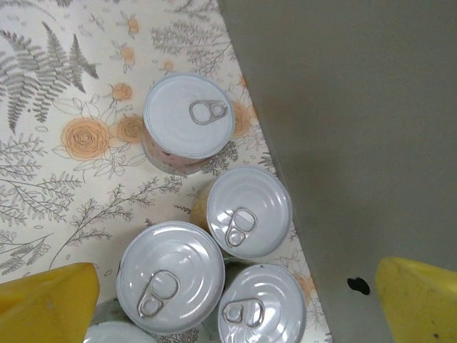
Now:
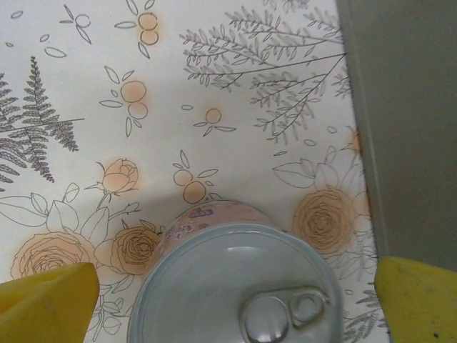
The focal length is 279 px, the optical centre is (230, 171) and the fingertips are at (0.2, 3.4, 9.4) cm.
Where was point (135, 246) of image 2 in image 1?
[131, 127]
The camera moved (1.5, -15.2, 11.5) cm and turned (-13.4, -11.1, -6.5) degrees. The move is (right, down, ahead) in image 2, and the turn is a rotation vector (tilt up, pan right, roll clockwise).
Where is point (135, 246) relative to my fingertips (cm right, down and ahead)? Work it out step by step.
Same point in image 1: (131, 127)
Lens distortion: small
Without the rotation = (131, 127) rotated by (13.4, 11.1, 6.5) degrees = (193, 52)
Disparity in y = 52 − 246 = -194 px
Pixels from centre = 52 − 171 = -119 px
Depth = (focal length × move down − pixels from centre × move ahead) ÷ disparity = (279 × (-15.2) − (-119) × 11.5) ÷ (-194) = (-4240.8 − (-1368.5)) ÷ (-194) = -2872.3 ÷ (-194) = 14.8 cm
Right of the camera = (x − centre x) × depth ÷ focal length = (135 − 230) × 14.8 ÷ 279 = -5.0 cm
Down from the camera = (y − centre y) × depth ÷ focal length = (246 − 171) × 14.8 ÷ 279 = 4.0 cm
From the fingertips = (right, down, depth) − fingertips = (-5.0, 4.0, 14.8) − (0.2, 3.4, 9.4) = (-5.2, 0.6, 5.4) cm
Is that point where the fingertips would close? no
